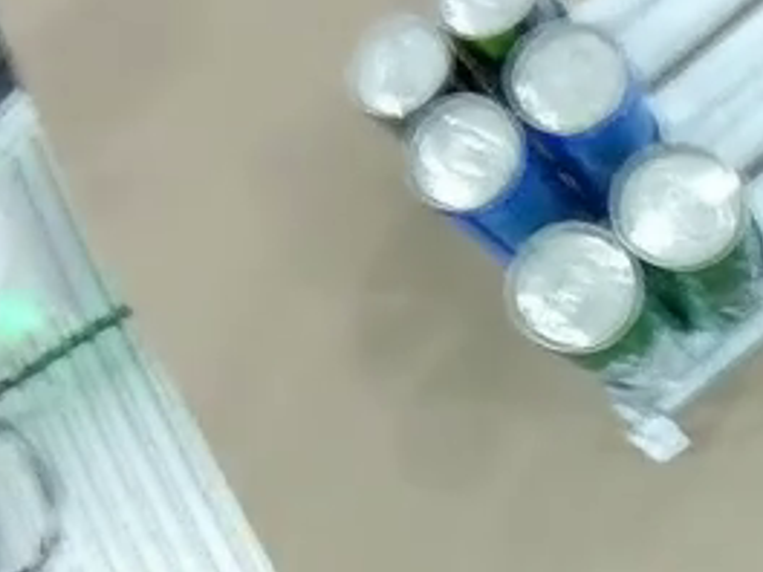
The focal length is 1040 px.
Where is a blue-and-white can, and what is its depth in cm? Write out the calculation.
Pixel: (475, 166)
Edges: (441, 210), (527, 142)
Apparent span = sqrt((527 - 441)^2 + (210 - 142)^2) = 110 px
Actual span ≈ 4.6 cm
Depth = focal length * actual span / apparent span = 1040 * 4.6 / 110 = 43.5 cm
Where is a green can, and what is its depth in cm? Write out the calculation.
Pixel: (686, 223)
Edges: (644, 266), (746, 201)
Apparent span = sqrt((746 - 644)^2 + (266 - 201)^2) = 121 px
Actual span ≈ 4.7 cm
Depth = focal length * actual span / apparent span = 1040 * 4.7 / 121 = 40.4 cm
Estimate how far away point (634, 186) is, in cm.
40.7
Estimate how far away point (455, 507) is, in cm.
55.8
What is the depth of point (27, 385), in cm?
84.6
